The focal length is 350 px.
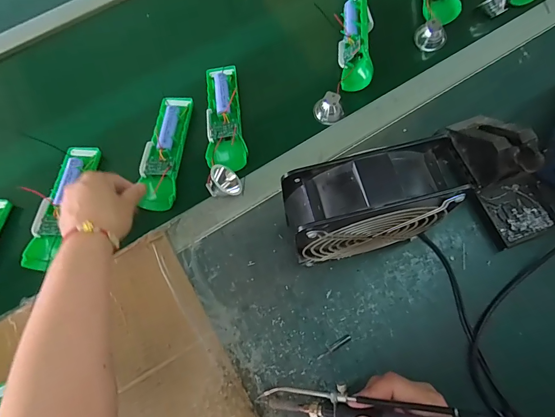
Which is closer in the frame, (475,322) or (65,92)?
(475,322)

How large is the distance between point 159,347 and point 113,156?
2.013ft

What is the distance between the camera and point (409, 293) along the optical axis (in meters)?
0.382

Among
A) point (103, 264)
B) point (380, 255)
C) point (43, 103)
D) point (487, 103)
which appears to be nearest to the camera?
point (103, 264)

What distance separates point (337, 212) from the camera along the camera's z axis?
0.278 metres

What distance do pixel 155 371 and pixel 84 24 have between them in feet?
2.433

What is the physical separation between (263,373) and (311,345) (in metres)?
0.057

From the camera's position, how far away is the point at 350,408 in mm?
295

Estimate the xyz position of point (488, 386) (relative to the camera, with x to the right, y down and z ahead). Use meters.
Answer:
(0.209, 0.176, 0.341)

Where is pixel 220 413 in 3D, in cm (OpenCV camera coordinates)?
(-5.7, 20.3, 34.6)

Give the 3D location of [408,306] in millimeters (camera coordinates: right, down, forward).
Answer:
(143, 107, 377)

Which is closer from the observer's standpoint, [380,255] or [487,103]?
[380,255]

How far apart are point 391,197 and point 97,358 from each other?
247 mm

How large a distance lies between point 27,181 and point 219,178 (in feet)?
2.093

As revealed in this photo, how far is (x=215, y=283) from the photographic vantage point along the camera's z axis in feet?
1.307

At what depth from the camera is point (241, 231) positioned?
16.38 inches

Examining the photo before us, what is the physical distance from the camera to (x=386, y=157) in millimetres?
278

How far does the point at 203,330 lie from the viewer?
14.91 inches

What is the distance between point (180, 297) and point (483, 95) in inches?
19.21

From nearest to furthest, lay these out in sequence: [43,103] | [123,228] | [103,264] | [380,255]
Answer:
[103,264], [123,228], [380,255], [43,103]

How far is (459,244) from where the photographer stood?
39.4 centimetres

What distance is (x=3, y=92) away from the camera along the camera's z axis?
73.8 centimetres

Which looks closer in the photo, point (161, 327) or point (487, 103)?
point (161, 327)
